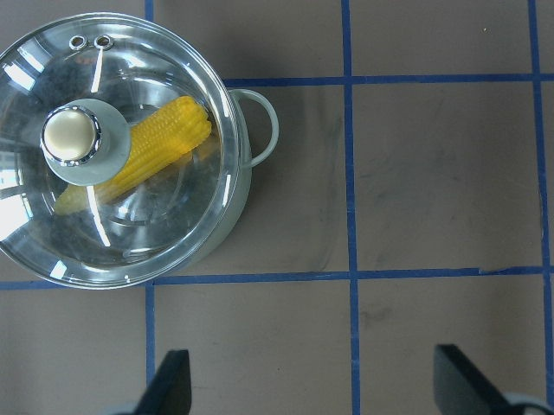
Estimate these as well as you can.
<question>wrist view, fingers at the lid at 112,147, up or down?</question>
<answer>Up.</answer>
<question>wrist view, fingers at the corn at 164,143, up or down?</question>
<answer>Up.</answer>
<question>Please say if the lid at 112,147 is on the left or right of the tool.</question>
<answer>Left.</answer>
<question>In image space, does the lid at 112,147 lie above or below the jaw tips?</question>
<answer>Above.</answer>
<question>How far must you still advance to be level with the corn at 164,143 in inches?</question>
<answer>9.5 inches.</answer>
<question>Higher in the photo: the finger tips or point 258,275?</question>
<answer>Point 258,275.</answer>
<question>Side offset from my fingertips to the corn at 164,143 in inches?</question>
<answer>Left: 4.9 inches.</answer>
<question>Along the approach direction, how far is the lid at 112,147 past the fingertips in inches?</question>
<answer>6.3 inches.</answer>
